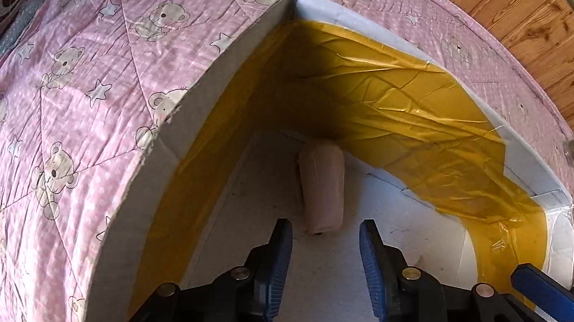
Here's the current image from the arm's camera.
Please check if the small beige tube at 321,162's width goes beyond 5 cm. Nope.
